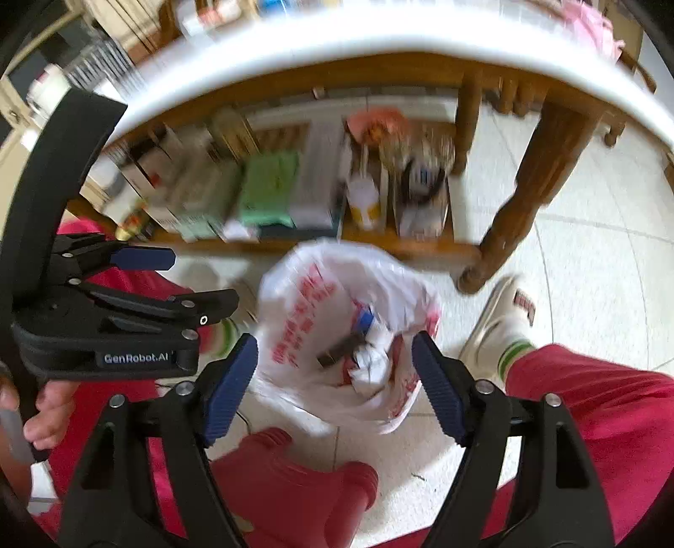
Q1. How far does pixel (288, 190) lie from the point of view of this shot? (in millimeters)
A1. 422 mm

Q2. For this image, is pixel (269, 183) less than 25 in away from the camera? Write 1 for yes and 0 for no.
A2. 1

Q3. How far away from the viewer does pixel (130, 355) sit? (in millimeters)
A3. 68 mm

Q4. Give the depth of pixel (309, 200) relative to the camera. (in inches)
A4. 15.5 in

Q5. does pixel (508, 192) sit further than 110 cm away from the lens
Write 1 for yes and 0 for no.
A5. 0

